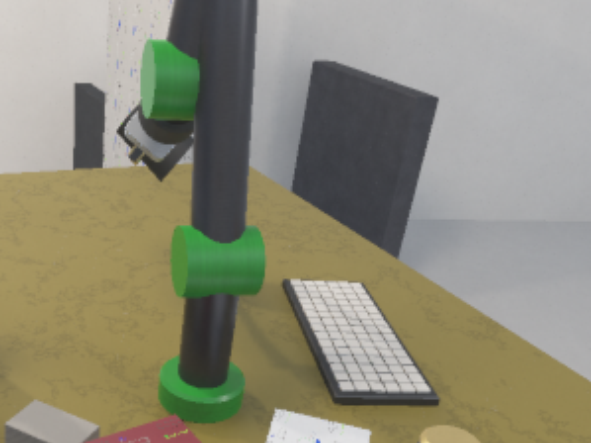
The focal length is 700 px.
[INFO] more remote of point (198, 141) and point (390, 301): point (390, 301)
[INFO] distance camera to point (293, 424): 0.662 metres
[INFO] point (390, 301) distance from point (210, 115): 0.531 metres
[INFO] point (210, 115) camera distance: 0.669 metres
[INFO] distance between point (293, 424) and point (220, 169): 0.255 metres
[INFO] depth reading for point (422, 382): 0.864 metres
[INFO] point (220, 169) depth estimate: 0.674 metres
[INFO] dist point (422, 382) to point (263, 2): 2.272 metres
